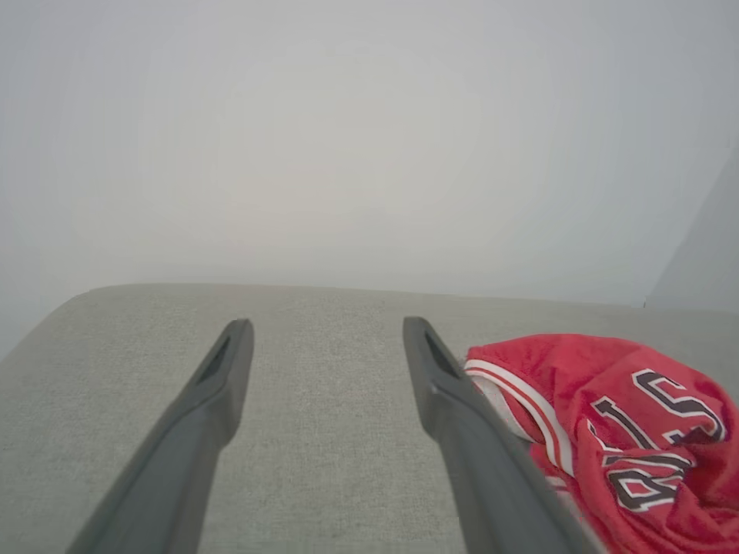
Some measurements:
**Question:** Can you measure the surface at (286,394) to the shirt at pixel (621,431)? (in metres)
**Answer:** Roughly 0.231 metres

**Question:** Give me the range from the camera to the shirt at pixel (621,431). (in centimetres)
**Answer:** Roughly 24.4 centimetres

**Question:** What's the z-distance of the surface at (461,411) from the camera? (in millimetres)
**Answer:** Roughly 73 millimetres

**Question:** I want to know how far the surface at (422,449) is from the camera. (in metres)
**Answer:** Roughly 0.282 metres

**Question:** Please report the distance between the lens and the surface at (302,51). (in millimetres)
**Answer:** Roughly 472 millimetres

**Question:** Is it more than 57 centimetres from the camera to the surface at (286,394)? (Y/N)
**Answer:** N

